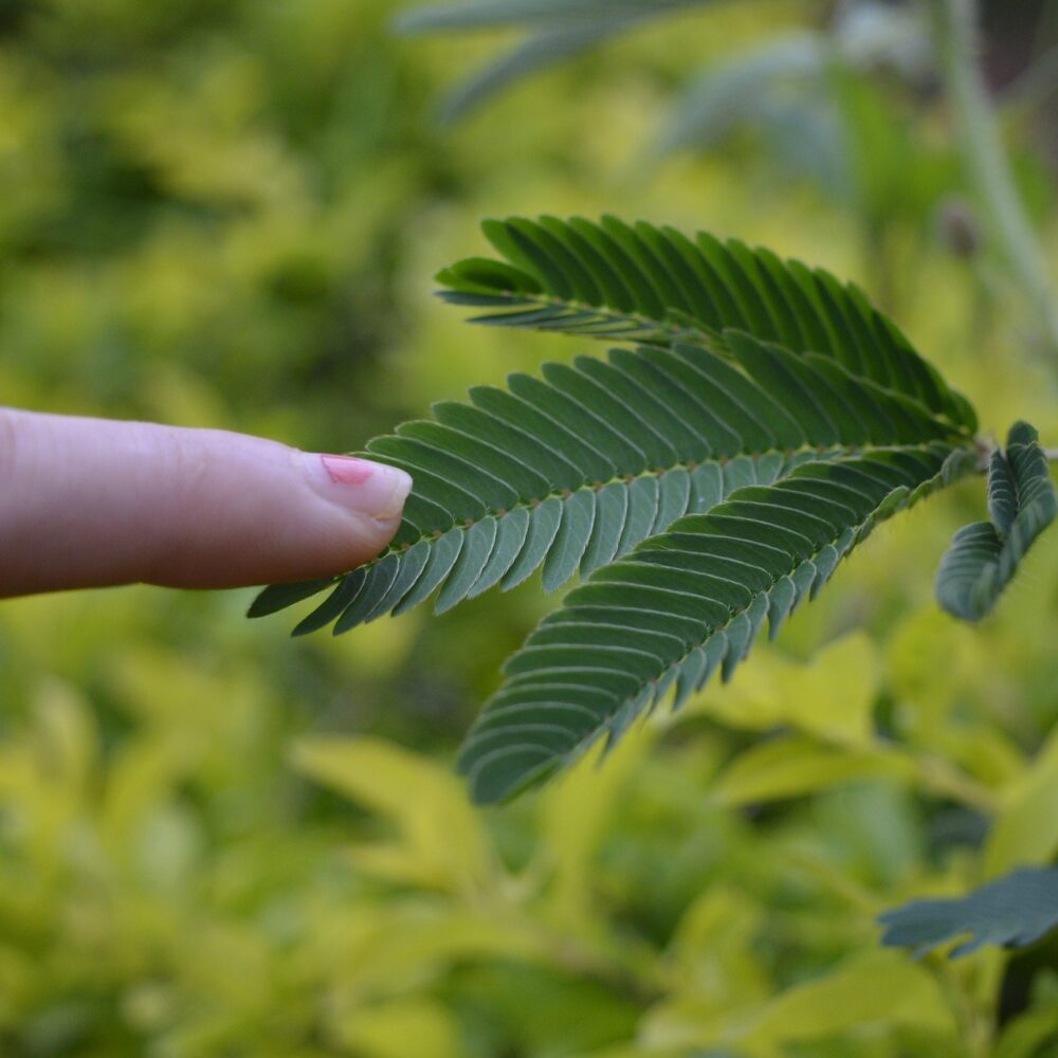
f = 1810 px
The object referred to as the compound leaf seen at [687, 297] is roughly six centimetres long.
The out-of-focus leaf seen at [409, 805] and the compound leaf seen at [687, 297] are eleven centimetres apart.
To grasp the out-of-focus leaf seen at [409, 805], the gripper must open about two centimetres.
